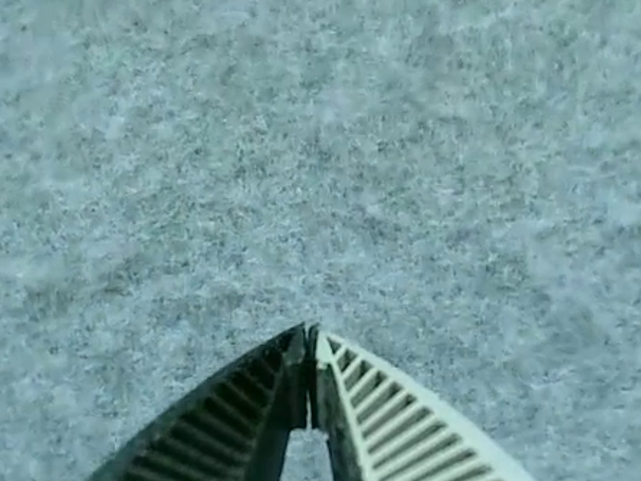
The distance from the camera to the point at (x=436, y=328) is 15.8 cm.
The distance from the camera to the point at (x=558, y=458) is 15.2 cm.
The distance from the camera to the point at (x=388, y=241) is 16.2 cm.
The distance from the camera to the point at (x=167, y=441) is 9.5 cm.
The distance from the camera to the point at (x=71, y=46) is 17.6 cm.
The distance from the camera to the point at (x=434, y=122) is 16.5 cm.
